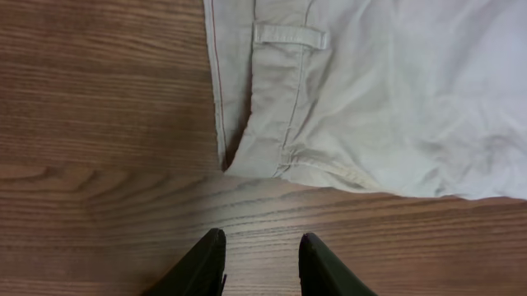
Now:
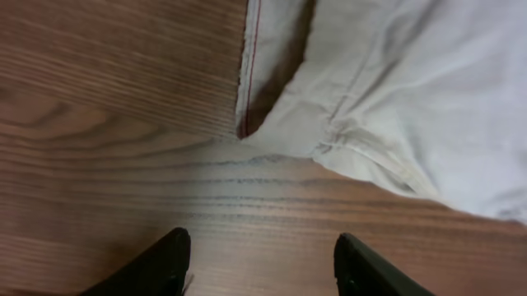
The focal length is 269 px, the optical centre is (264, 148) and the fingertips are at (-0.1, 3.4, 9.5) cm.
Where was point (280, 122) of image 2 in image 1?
[246, 155]
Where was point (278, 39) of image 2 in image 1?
[237, 100]
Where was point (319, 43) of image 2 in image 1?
[259, 100]
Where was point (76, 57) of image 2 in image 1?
[102, 137]
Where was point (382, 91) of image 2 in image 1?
[314, 120]
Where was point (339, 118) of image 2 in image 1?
[290, 144]
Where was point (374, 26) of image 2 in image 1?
[294, 81]
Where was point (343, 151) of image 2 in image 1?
[300, 167]
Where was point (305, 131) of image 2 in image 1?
[266, 157]
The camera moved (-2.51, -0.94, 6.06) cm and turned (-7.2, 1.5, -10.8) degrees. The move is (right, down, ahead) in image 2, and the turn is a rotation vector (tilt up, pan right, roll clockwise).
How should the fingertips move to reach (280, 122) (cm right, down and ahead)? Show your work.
Same point in image 1: (246, 155)
Lens distortion: small
Without the rotation = (246, 155) rotated by (7.2, -1.5, 10.8) degrees = (241, 117)
Disparity in x = 241 − 280 = -39 px
Pixels from centre = 241 − 264 = -23 px
Depth = (focal length × move right − pixels from centre × move ahead) ÷ disparity = (269 × (-2.51) − (-23) × 6.06) ÷ (-39) = (-675.19 − (-139.38)) ÷ (-39) = -535.81 ÷ (-39) = 13.7 cm
Right of the camera = (x − centre x) × depth ÷ focal length = (280 − 264) × 13.7 ÷ 269 = 0.8 cm
Down from the camera = (y − centre y) × depth ÷ focal length = (122 − 148) × 13.7 ÷ 269 = -1.3 cm
From the fingertips = (right, down, depth) − fingertips = (0.8, -1.3, 13.7) − (-0.1, 3.4, 9.5) = (0.9, -4.7, 4.2) cm
Between the fingers? no
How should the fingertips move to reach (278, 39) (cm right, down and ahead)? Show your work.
Same point in image 1: (237, 100)
Lens distortion: small
Without the rotation = (237, 100) rotated by (7.2, -1.5, 10.8) degrees = (242, 59)
Disparity in x = 242 − 278 = -36 px
Pixels from centre = 242 − 264 = -22 px
Depth = (focal length × move right − pixels from centre × move ahead) ÷ disparity = (269 × (-2.51) − (-22) × 6.06) ÷ (-36) = (-675.19 − (-133.32)) ÷ (-36) = -541.87 ÷ (-36) = 15.1 cm
Right of the camera = (x − centre x) × depth ÷ focal length = (278 − 264) × 15.1 ÷ 269 = 0.8 cm
Down from the camera = (y − centre y) × depth ÷ focal length = (39 − 148) × 15.1 ÷ 269 = -6.1 cm
From the fingertips = (right, down, depth) − fingertips = (0.8, -6.1, 15.1) − (-0.1, 3.4, 9.5) = (0.9, -9.5, 5.6) cm
Between the fingers? no
